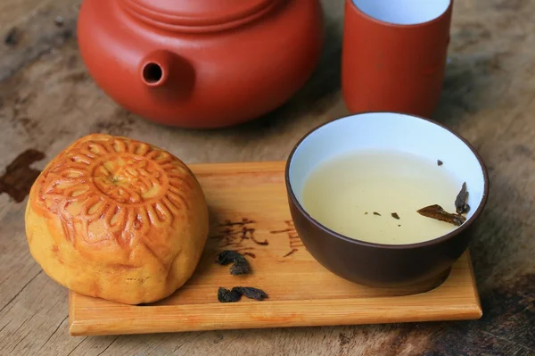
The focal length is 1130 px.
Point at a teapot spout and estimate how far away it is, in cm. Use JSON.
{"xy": [156, 68], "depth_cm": 42.0}
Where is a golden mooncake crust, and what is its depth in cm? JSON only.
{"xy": [117, 220], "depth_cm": 35.8}
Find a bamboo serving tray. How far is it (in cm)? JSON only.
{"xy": [272, 273], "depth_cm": 38.0}
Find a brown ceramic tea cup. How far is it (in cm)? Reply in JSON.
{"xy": [392, 141], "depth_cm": 40.2}
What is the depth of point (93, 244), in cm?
35.7
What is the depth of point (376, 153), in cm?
40.2
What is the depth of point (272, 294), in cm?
37.2
